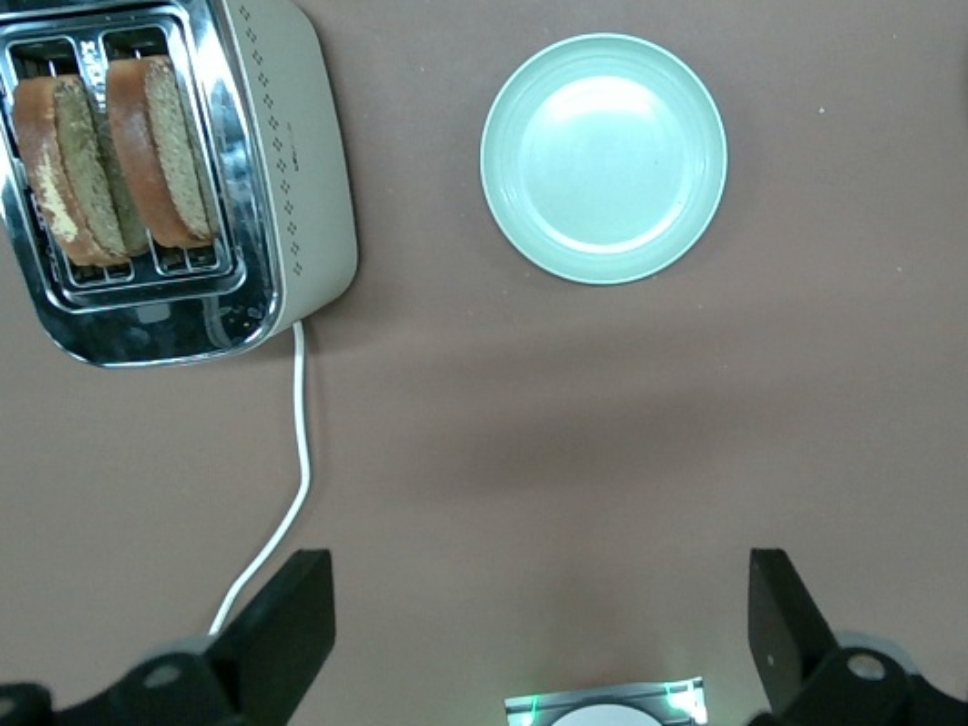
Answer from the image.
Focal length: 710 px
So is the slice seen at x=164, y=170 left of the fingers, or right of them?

left

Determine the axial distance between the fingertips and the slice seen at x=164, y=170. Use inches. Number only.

8.7

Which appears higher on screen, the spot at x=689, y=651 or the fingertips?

the fingertips

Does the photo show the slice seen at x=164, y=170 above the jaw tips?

yes

